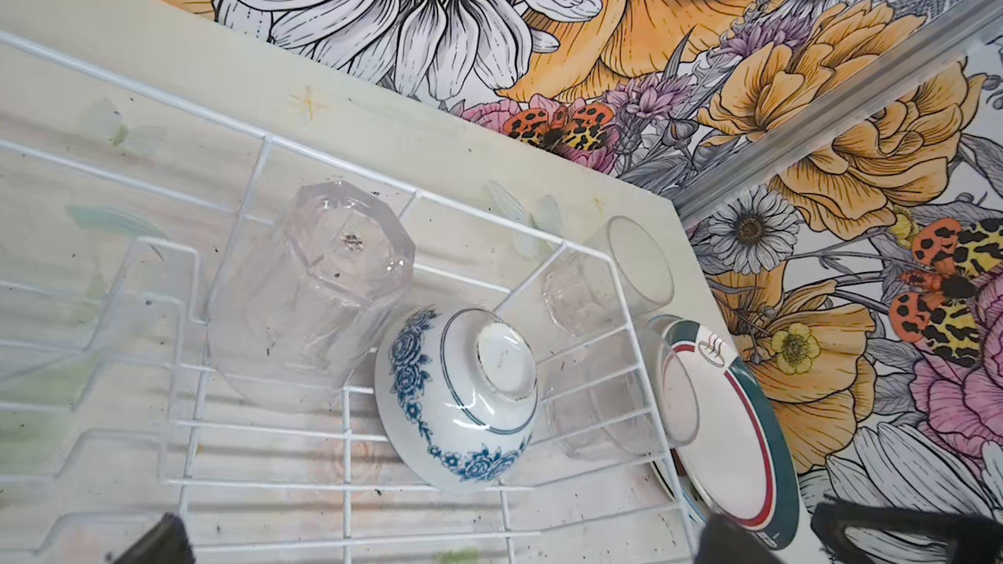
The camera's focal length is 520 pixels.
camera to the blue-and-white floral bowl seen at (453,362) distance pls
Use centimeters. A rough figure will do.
~30 centimeters
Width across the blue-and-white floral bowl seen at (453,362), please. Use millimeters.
~95 millimeters
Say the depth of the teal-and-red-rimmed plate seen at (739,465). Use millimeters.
~498 millimeters
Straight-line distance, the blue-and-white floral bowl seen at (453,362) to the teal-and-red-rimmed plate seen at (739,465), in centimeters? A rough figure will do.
~37 centimeters
